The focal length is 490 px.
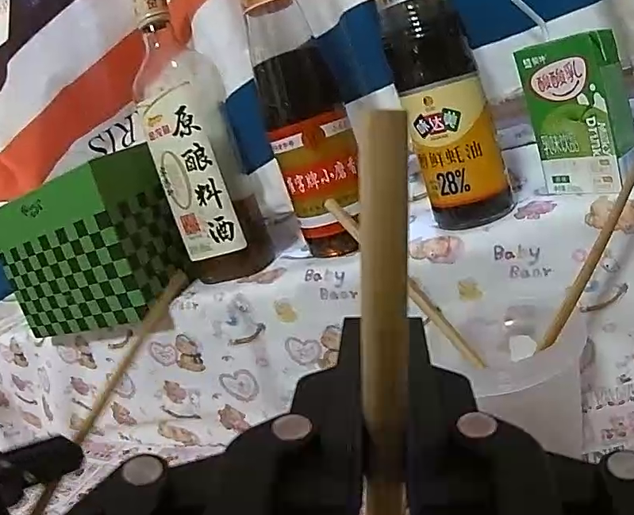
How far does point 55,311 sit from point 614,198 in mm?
463

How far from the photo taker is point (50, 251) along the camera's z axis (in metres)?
0.376

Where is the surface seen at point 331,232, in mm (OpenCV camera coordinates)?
(10, -18, 354)

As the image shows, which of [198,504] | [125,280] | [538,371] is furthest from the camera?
[125,280]

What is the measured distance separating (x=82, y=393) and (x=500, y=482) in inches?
19.80

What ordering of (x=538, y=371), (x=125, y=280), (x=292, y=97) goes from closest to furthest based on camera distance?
(x=538, y=371), (x=292, y=97), (x=125, y=280)

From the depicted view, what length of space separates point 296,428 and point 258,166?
1.099 ft

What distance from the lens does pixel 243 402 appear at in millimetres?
402

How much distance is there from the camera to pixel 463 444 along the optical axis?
0.077 metres

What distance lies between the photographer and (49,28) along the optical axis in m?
0.378

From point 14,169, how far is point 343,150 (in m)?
0.378

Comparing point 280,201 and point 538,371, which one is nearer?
point 538,371

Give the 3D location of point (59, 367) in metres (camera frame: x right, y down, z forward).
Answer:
(-0.275, 0.121, 0.456)

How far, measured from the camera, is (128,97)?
46.5 cm

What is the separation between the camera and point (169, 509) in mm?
71

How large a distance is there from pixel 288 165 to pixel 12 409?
519mm

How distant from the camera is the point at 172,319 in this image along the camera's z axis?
390 mm

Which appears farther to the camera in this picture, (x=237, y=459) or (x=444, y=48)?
(x=444, y=48)

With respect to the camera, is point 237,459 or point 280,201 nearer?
point 237,459

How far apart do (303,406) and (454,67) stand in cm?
25.7

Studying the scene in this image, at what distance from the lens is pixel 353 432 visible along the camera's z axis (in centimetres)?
8.2

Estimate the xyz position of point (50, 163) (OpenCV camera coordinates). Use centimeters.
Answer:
(-29.2, -9.2, 46.4)

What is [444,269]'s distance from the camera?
12.24 inches
